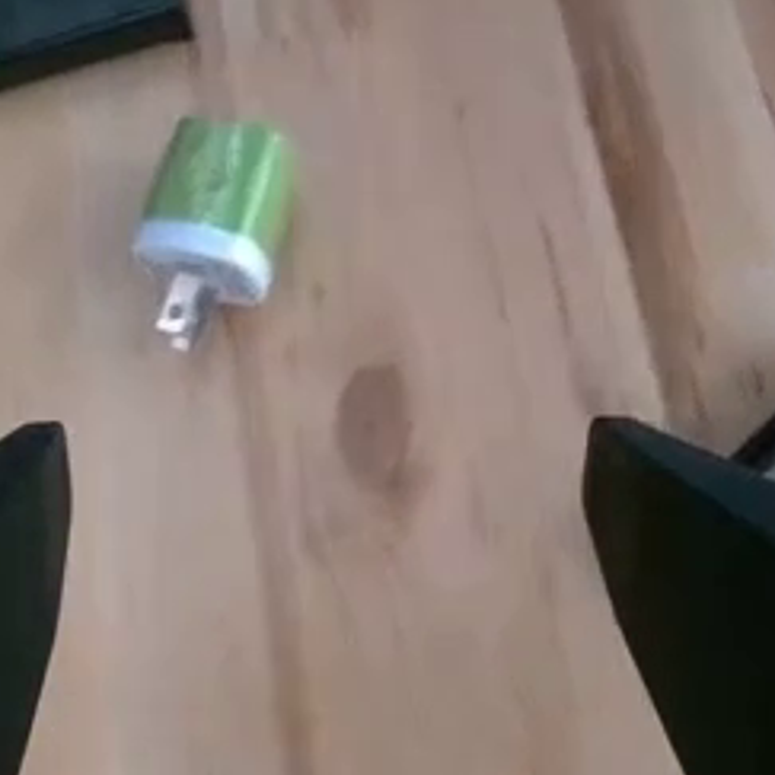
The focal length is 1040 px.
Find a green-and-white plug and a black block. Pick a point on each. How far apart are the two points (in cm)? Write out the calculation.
Green-and-white plug: at (221, 212), depth ≈ 22.9 cm
Black block: at (62, 1), depth ≈ 27.1 cm
Difference in the image plane ≈ 7.2 cm
Depth difference = 27.1 − 22.9 = 4.2 cm
Total distance = √(difference in the image plane² + depth difference²) = √(7.2² + 4.2²) = 8.3 cm
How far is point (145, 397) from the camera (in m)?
0.246
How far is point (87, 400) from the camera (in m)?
0.247
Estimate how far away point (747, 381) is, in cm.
23.3
